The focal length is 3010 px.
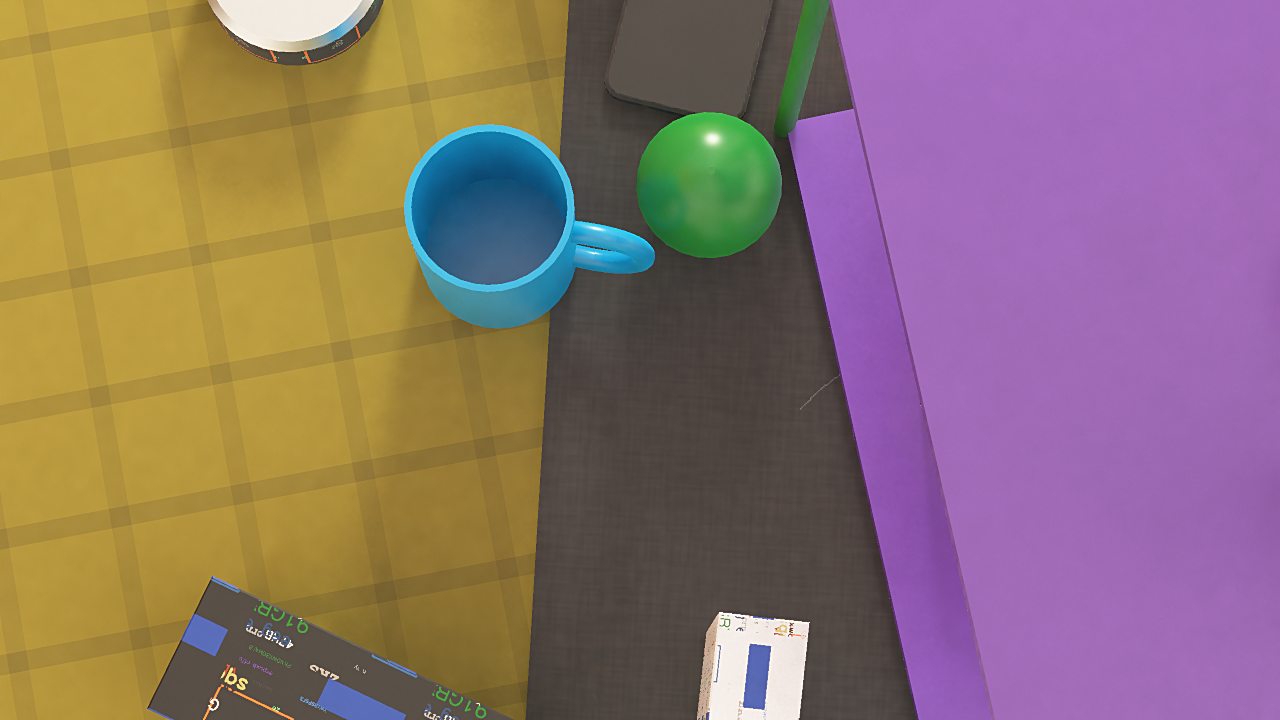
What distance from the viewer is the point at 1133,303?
1123mm

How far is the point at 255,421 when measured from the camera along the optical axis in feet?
4.58

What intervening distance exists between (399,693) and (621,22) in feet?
1.12

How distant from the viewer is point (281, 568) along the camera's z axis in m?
1.39

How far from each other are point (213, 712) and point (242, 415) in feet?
0.56

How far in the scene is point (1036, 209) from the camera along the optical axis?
1128 millimetres

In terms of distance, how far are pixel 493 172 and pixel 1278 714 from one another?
471 millimetres

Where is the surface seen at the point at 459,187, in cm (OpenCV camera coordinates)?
(-8.4, -8.0, 140.1)

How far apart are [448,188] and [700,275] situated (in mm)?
124

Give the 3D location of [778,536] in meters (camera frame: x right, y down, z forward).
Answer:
(0.064, 0.081, 1.389)

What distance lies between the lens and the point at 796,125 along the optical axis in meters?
1.41

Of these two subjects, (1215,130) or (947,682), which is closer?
(1215,130)

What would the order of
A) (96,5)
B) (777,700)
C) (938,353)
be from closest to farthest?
1. (938,353)
2. (777,700)
3. (96,5)

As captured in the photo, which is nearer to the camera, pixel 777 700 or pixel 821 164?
pixel 777 700

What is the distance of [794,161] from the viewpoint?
4.607 ft

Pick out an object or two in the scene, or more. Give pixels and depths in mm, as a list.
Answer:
- mug (505, 227): 1404 mm

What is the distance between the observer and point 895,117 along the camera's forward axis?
1132 mm

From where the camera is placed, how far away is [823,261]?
1.40 m
